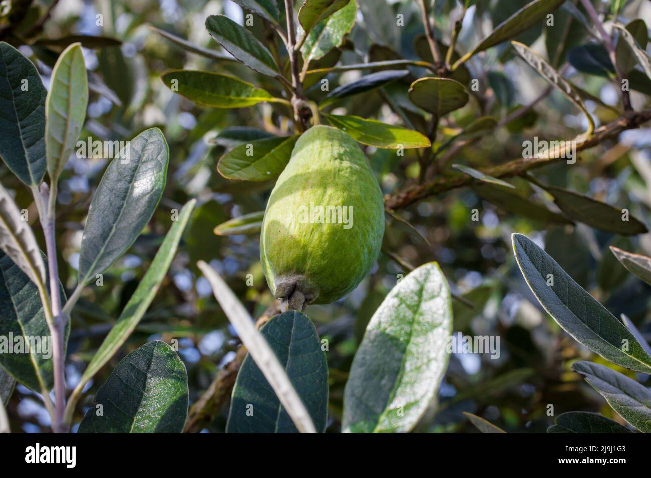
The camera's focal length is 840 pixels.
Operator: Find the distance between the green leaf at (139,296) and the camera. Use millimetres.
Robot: 231 millimetres.
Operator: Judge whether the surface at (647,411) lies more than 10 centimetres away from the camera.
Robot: Yes.
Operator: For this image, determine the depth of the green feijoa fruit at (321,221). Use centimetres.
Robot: 26.0 centimetres.
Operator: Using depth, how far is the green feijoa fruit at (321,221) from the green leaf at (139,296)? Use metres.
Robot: 0.062 metres.
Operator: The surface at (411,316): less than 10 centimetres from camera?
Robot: No.
